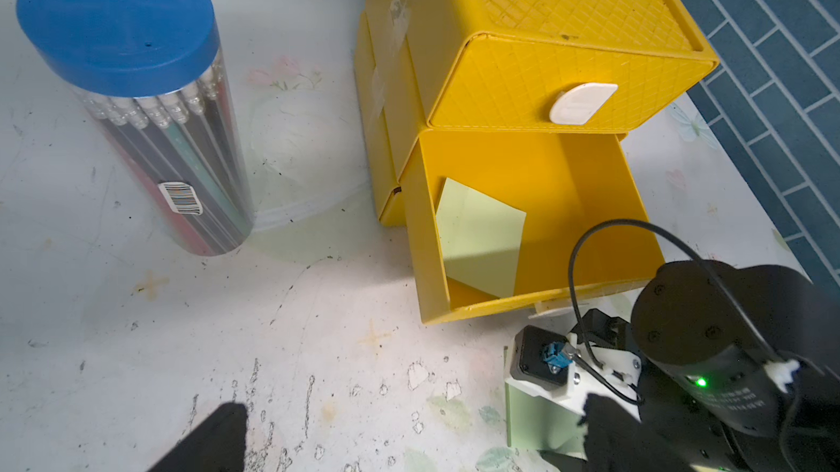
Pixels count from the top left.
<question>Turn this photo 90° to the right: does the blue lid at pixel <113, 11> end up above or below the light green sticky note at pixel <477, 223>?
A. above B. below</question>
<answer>A</answer>
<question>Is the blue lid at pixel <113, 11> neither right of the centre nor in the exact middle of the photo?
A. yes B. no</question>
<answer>A</answer>
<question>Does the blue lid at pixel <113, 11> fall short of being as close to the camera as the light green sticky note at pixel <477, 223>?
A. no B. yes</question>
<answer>A</answer>
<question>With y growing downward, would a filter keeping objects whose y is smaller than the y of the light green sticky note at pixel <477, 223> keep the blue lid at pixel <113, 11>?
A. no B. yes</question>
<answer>B</answer>
